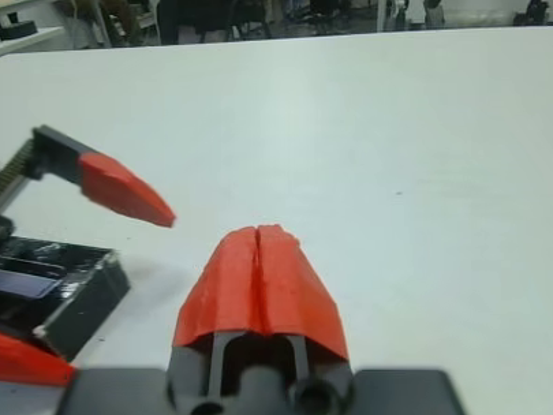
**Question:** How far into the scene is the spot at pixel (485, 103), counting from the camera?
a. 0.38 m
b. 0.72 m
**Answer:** a

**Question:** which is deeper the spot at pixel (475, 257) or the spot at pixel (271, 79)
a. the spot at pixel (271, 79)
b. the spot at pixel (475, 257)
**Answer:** a

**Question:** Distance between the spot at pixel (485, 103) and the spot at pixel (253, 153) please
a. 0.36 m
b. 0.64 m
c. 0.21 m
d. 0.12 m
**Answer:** c

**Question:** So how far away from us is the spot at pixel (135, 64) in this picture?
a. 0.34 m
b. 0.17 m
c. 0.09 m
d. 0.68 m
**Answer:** d

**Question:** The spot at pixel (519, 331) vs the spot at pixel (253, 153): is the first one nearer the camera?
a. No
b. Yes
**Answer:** b

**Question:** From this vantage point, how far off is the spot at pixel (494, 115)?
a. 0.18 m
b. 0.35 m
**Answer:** b

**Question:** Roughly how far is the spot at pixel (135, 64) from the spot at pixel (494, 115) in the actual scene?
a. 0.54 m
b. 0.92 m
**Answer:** a

